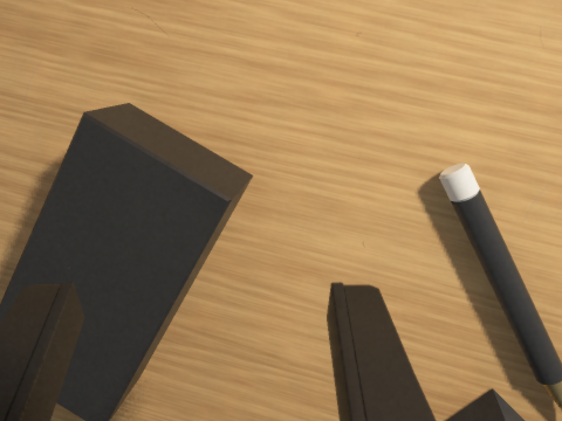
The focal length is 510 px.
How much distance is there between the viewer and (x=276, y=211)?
0.612 feet

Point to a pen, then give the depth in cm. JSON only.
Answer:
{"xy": [507, 283], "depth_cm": 17.1}

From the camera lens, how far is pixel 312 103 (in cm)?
17.3

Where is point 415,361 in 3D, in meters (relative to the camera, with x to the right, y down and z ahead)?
(0.050, 0.056, 0.196)

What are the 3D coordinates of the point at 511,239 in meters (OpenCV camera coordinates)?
(0.078, 0.009, 0.177)

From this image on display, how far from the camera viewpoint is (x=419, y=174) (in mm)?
175

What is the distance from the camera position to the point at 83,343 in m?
0.17

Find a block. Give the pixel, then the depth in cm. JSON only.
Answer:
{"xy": [124, 244], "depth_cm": 16.2}

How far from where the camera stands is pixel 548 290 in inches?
7.08

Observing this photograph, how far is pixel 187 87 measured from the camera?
0.18 meters

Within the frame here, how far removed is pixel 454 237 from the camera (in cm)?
17.9

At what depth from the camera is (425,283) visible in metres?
0.19

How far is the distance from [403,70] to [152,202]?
0.09m
